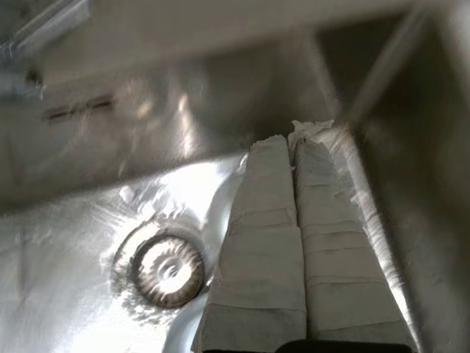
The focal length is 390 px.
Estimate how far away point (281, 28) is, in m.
0.239
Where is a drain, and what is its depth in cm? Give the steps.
Location: (168, 267)
Endpoints: (142, 244), (195, 297)
Size in the image = sqrt((195 - 142)^2 + (297 - 244)^2) = 75 px
Physical size ≈ 8.2 cm
Distance from the camera = focal length * physical size / size in the image = 390 * 8.2 / 75 = 42.6 cm
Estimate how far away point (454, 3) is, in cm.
23.4
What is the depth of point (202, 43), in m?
0.241
